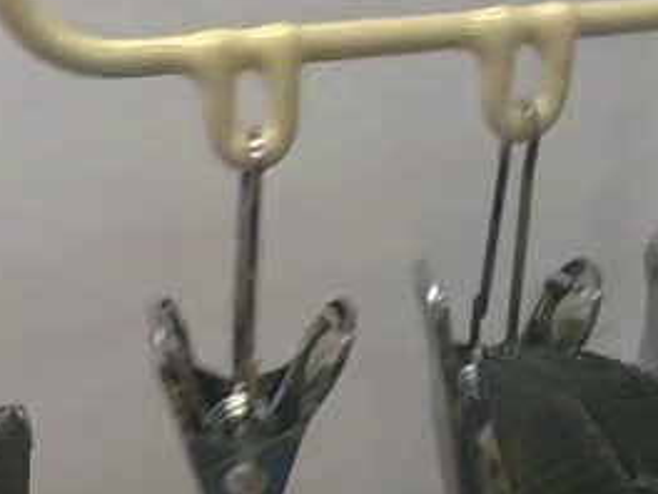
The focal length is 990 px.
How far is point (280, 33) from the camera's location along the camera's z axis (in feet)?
0.58

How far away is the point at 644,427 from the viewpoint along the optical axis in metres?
0.08

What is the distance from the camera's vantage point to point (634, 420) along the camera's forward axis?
81 mm

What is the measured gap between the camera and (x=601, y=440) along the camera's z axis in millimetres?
78
